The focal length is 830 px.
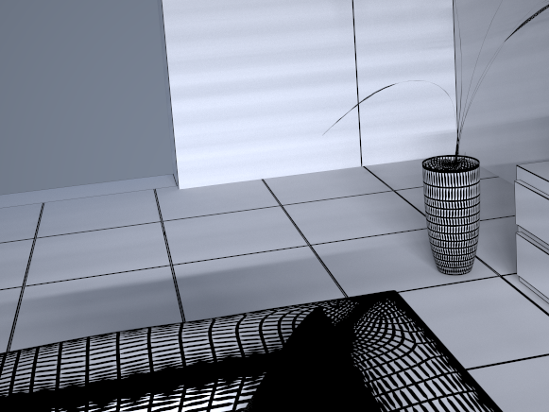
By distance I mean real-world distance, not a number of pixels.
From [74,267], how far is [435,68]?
2.37 m

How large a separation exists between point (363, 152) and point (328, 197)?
0.61 meters

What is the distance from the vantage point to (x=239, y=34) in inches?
177

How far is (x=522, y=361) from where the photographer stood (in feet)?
8.64

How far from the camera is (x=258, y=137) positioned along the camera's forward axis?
4.69 metres

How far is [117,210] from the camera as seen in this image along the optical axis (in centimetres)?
441

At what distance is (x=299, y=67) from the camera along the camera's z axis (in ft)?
15.2

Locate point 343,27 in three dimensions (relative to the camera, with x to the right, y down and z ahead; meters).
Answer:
(0.39, -1.00, 4.61)

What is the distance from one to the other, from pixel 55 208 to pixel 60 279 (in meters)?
1.05

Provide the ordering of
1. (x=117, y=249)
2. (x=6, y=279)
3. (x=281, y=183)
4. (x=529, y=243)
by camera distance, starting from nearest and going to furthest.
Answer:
(x=529, y=243) < (x=6, y=279) < (x=117, y=249) < (x=281, y=183)

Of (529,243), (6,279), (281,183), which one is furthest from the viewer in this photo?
(281,183)

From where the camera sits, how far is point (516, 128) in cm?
419

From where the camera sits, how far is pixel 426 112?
4857 mm

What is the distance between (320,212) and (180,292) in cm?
104

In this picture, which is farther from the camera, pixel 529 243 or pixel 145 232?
pixel 145 232

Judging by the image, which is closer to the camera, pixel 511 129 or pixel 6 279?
pixel 6 279

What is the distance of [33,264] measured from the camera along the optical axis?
3.74 metres

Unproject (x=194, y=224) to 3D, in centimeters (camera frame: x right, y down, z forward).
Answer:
(-39, 8, 410)

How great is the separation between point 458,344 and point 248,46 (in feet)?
7.63

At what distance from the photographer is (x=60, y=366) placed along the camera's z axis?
1636mm

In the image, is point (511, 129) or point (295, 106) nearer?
point (511, 129)

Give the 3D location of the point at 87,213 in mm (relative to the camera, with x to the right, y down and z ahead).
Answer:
(-971, 31, 4398)

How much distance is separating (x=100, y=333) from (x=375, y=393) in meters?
1.77
